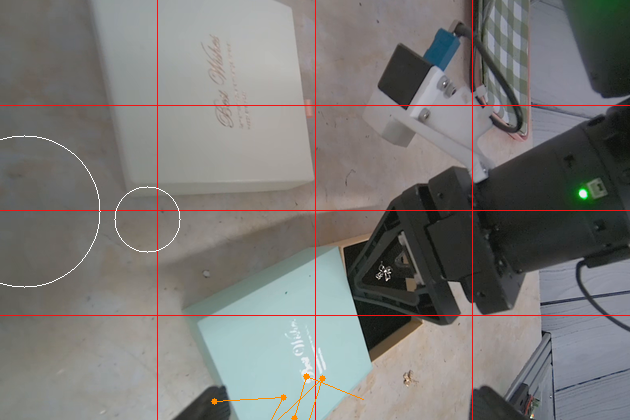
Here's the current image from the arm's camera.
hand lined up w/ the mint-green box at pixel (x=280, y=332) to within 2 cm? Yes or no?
no
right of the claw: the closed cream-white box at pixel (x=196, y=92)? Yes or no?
no
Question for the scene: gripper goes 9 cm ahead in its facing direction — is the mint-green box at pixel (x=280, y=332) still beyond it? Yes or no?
no
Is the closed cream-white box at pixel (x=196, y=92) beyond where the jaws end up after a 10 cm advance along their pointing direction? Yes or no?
no
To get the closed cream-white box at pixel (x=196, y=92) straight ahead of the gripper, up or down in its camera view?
up
